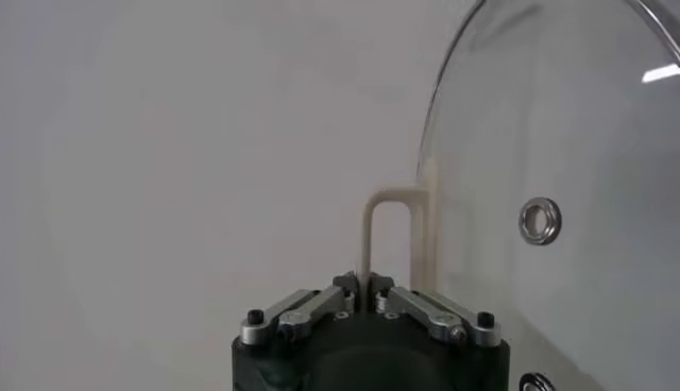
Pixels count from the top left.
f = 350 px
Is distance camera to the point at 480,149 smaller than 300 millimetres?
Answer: nope
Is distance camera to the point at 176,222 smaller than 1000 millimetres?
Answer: yep
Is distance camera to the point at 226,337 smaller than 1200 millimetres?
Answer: yep
